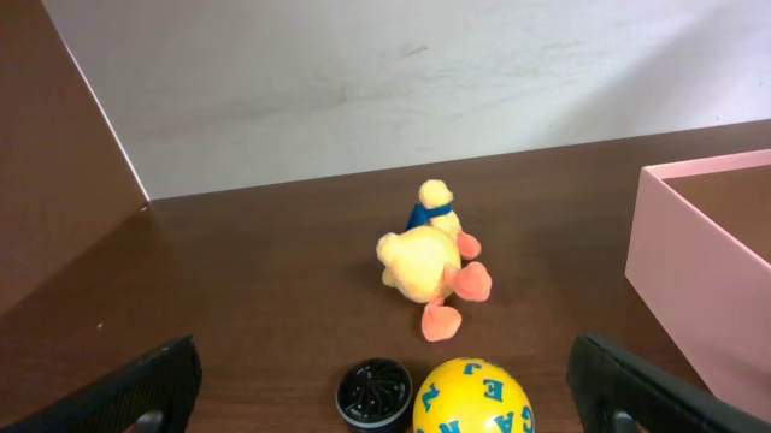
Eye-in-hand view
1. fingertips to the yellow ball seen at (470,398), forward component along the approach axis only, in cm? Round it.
It's 7 centimetres.
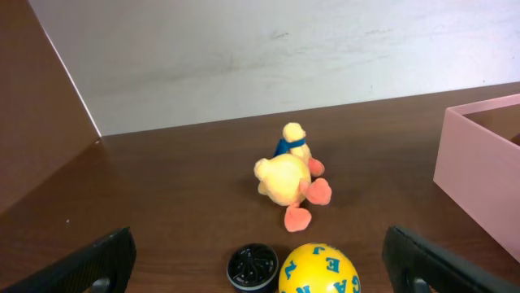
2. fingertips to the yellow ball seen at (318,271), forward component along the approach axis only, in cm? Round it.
It's 7 centimetres.
